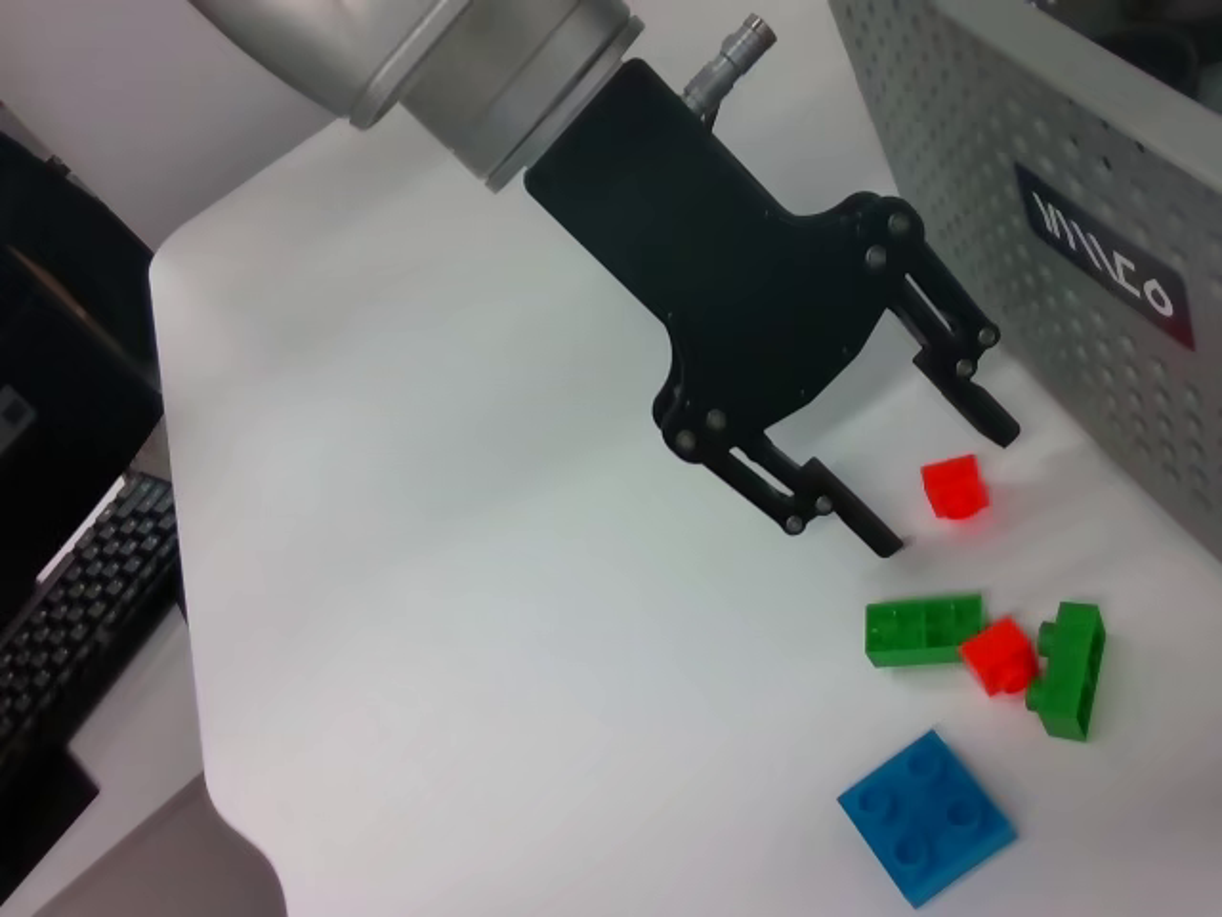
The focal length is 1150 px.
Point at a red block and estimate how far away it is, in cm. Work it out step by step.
Location: (953, 486)
Edges: (948, 458), (963, 519)
Span in the image = √((963 − 948)² + (519 − 458)²) = 63 px
Real span ≈ 1.8 cm
Depth = focal length × real span / span in the image = 1150 × 1.8 / 63 = 32.9 cm
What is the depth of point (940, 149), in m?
0.303
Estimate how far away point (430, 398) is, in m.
0.482
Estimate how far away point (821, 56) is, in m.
0.499
